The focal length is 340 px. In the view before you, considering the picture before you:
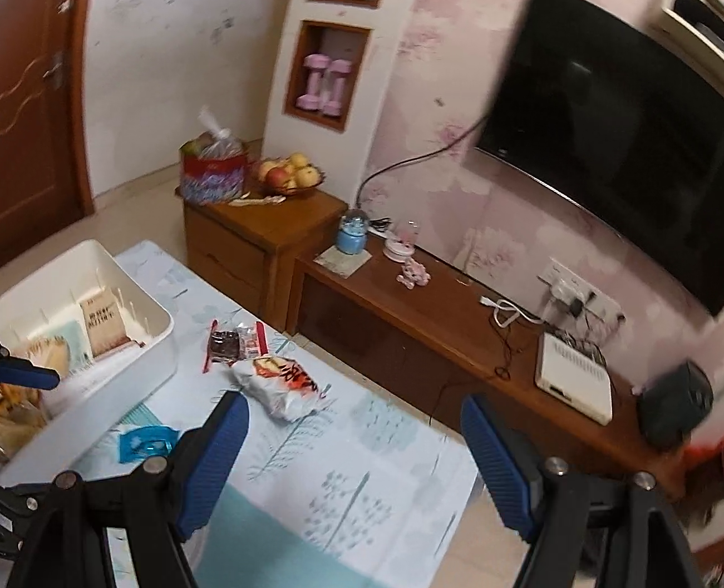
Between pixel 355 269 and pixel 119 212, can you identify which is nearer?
pixel 355 269

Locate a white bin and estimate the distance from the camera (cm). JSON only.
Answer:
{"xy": [142, 327], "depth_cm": 39.8}

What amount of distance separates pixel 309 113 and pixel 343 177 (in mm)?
283

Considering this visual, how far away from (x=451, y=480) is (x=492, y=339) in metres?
0.73

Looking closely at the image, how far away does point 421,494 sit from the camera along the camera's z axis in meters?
0.34

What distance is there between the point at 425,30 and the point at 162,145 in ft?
5.87

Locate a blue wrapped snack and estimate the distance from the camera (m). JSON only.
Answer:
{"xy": [145, 441], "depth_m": 0.279}

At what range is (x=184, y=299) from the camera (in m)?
0.46

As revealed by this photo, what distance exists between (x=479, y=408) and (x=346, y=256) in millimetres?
1065

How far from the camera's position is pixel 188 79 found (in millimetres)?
1648

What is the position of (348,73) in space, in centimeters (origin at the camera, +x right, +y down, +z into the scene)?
(-4.4, -77.1, 101.0)

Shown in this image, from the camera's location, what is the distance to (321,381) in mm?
426

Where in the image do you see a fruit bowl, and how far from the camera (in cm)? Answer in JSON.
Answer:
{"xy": [290, 174], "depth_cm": 104.9}

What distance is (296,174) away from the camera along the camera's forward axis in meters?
1.07

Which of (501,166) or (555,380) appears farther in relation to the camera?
(501,166)

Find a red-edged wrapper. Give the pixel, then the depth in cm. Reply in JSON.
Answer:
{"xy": [228, 344], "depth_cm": 41.0}

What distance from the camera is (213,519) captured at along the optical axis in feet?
0.86

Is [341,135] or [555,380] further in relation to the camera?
[341,135]

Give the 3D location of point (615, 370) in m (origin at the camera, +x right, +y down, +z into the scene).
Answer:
(1.026, 0.299, 1.068)

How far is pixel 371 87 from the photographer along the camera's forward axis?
37.88 inches

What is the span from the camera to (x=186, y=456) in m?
0.07
